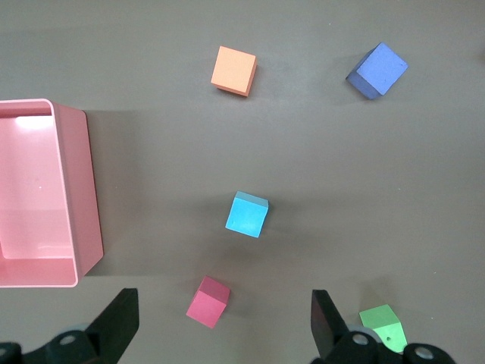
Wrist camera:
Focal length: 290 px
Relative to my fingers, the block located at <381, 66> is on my right.
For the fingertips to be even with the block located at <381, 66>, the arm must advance 0.317 m.
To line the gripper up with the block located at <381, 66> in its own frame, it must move 0.223 m up.
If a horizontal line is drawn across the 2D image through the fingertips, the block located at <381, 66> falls above it.
